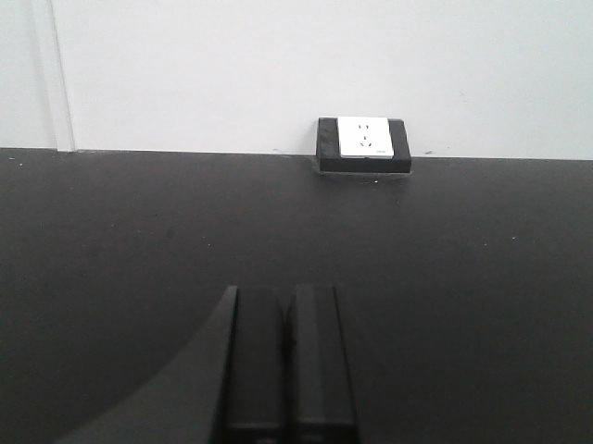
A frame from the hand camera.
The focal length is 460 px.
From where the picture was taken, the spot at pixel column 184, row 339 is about 371 mm away.
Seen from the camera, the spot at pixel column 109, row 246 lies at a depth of 505 mm.
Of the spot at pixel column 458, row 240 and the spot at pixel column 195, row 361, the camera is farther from the spot at pixel column 458, row 240.
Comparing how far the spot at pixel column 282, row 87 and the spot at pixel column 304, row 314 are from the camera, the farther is the spot at pixel column 282, row 87.
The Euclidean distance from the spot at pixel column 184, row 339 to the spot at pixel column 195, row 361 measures 303 mm.
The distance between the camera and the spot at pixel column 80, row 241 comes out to 514 mm.
